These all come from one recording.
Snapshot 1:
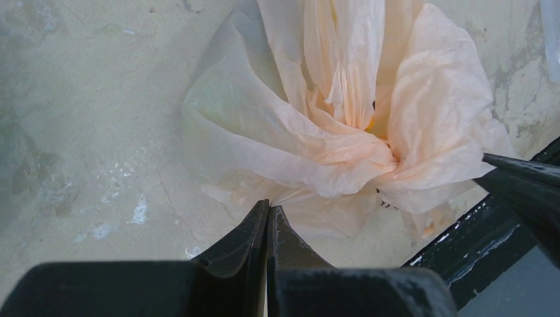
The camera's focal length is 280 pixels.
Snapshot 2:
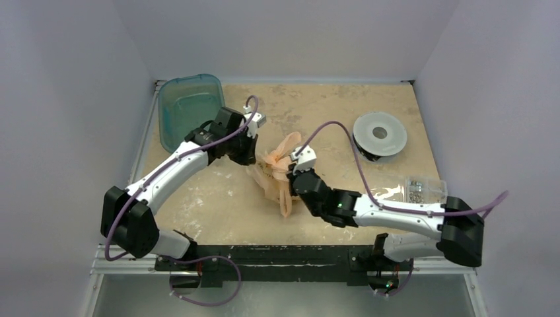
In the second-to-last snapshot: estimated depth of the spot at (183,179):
0.27 metres
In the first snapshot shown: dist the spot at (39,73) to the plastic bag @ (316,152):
0.24 metres
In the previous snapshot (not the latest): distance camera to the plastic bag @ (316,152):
0.15 metres
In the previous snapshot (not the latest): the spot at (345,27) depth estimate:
0.14 metres
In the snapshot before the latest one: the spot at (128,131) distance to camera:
0.25 metres
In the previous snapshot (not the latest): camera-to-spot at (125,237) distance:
0.27 metres
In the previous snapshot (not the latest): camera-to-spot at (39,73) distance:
0.23 metres
